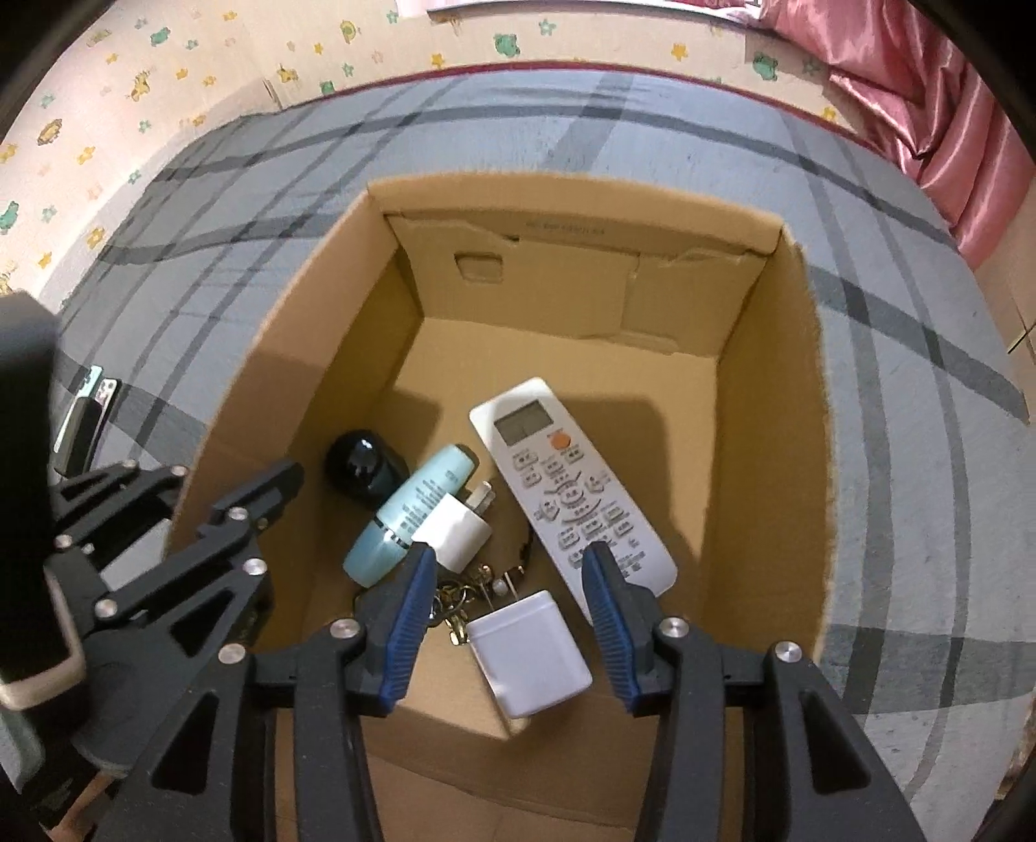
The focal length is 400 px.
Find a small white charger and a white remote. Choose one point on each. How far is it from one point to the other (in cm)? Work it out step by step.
Small white charger: pixel (456, 530), depth: about 18.3 cm
White remote: pixel (570, 486), depth: about 19.0 cm
Offset in the image plane: about 5.8 cm
Depth offset = 19.0 - 18.3 = 0.7 cm
Straight-line distance = sqrt(offset in the image plane^2 + depth offset^2) = sqrt(5.8^2 + 0.7^2) = 5.8 cm
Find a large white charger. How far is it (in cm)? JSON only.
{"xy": [531, 651], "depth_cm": 15.5}
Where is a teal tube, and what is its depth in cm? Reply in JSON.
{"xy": [407, 511], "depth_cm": 19.1}
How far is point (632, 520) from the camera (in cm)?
17.6
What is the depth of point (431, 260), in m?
0.219
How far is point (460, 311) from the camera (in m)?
0.257
